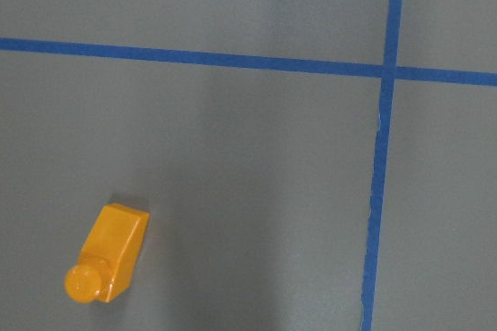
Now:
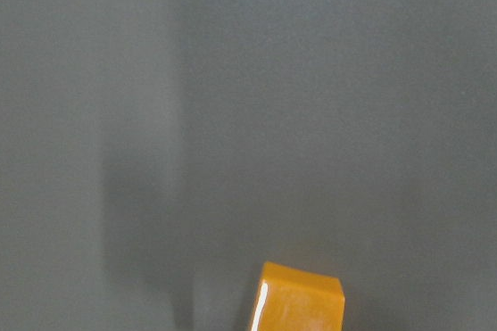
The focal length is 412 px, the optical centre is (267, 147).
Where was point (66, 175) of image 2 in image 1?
[21, 152]
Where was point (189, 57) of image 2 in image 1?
[85, 98]
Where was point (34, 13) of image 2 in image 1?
[12, 71]
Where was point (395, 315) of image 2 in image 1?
[175, 232]
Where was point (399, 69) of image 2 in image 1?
[184, 111]
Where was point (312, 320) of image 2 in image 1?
[123, 225]
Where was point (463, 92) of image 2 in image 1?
[213, 124]
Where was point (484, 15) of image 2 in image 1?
[225, 88]
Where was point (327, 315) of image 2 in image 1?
[131, 223]
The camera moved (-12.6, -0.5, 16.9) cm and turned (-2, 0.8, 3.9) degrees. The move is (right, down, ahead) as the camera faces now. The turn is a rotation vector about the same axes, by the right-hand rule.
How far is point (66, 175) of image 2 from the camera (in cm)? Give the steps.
Same point in image 1: (21, 152)
Lens distortion: small
Corrected for the turn = (21, 152) rotated by (2, -0.8, -3.9) degrees = (14, 155)
Shift in x = 14 − 66 = -52 px
Pixels from centre = 14 − 267 = -253 px
Depth = (focal length × move right − pixels from centre × move ahead) ÷ shift = (412 × (-12.6) − (-253) × 16.9) ÷ (-52) = (-5191.2 − (-4275.7)) ÷ (-52) = -915.5 ÷ (-52) = 17.6 cm
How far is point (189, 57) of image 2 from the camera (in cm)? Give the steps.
Same point in image 1: (85, 98)
Lens distortion: small
Corrected for the turn = (85, 98) rotated by (2, -0.8, -3.9) degrees = (74, 96)
Shift in x = 74 − 189 = -115 px
Pixels from centre = 74 − 267 = -193 px
Depth = (focal length × move right − pixels from centre × move ahead) ÷ shift = (412 × (-12.6) − (-193) × 16.9) ÷ (-115) = (-5191.2 − (-3261.7)) ÷ (-115) = -1929.5 ÷ (-115) = 16.8 cm
